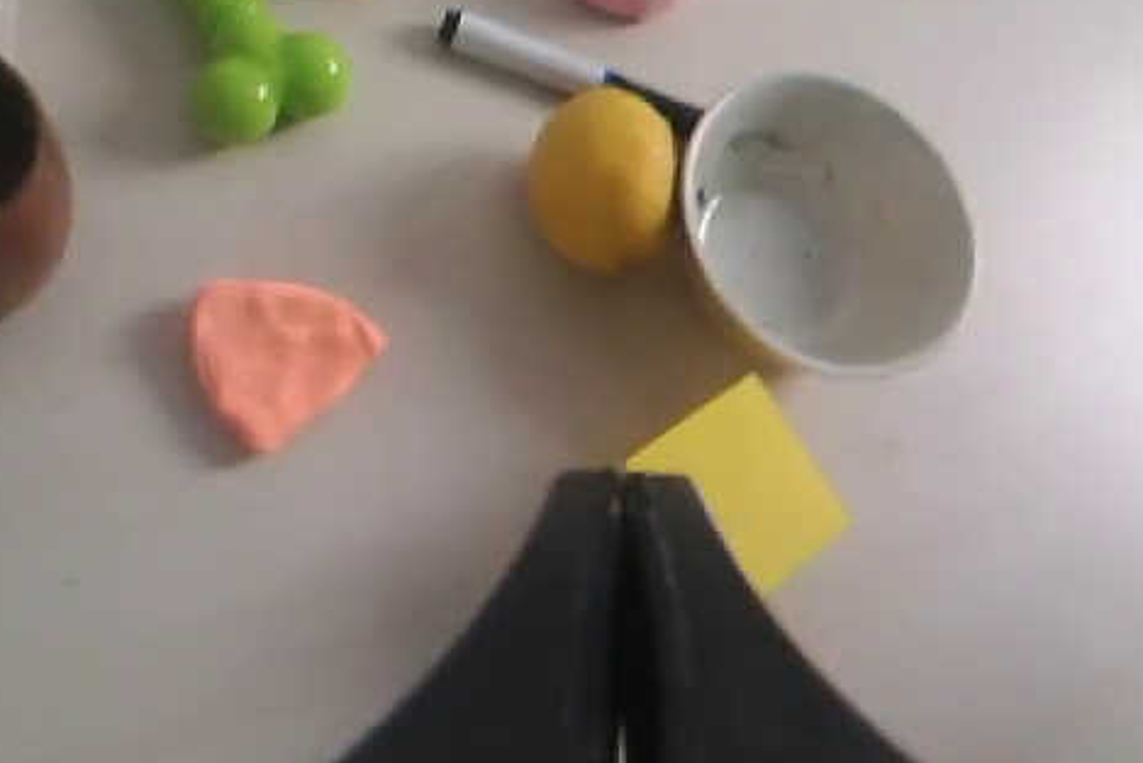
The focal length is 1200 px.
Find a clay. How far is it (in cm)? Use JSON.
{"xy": [281, 347], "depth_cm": 41.1}
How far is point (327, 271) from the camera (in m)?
0.438
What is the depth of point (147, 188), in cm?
42.8
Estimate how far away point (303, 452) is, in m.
0.411
